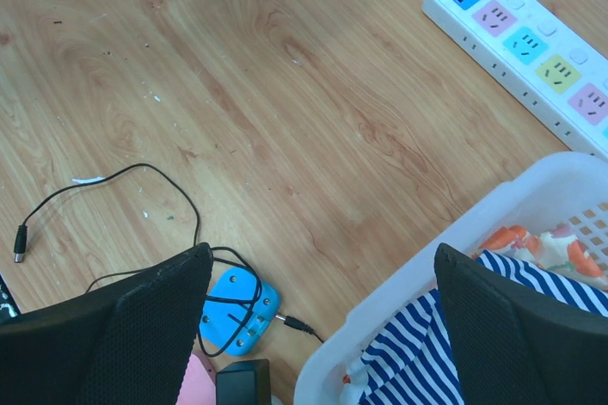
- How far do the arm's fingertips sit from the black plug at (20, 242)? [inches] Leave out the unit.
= 13.6
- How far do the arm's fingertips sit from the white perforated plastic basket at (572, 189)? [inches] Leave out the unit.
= 8.2
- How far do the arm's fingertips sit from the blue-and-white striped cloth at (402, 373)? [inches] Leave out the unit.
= 6.4
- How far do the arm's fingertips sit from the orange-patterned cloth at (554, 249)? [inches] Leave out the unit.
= 8.5
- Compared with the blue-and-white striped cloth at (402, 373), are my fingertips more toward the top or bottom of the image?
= top
